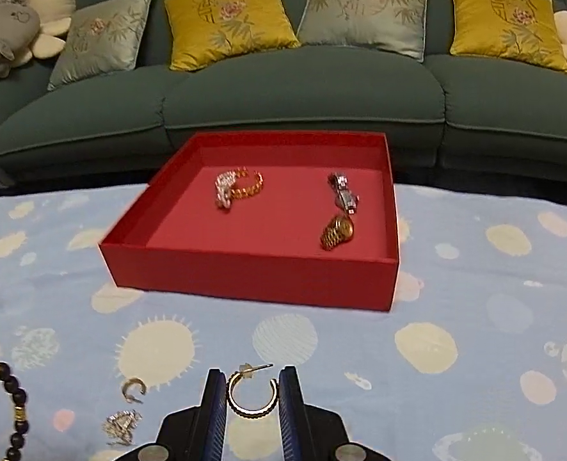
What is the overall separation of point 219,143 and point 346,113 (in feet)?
1.568

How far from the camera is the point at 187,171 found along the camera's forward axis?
1.548 ft

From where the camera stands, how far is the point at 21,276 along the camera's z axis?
360mm

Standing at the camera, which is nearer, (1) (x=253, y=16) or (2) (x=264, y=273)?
(2) (x=264, y=273)

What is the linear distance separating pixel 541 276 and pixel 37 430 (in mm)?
433

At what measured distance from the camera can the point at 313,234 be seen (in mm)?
377

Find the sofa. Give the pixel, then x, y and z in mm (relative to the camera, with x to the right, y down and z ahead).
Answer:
[314, 112], at (75, -276, 893)

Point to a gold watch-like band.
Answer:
(336,232)

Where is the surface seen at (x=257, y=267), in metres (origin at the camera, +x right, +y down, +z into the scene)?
(-0.019, 0.027, 0.285)

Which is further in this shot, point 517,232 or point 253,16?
point 253,16

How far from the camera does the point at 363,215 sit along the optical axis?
15.69 inches

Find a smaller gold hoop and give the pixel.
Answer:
[134,389]

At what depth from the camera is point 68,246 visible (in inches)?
15.62

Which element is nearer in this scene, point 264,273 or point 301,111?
point 264,273

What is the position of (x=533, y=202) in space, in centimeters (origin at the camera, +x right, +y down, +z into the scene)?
(29.7, -4.1, 40.1)

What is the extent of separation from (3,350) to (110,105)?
2.934ft

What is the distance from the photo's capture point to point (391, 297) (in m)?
0.278

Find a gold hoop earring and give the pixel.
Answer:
(250, 396)

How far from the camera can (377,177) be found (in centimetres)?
46.1

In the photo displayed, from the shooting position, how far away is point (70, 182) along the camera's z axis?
120.2 centimetres

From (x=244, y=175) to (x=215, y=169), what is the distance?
49 mm
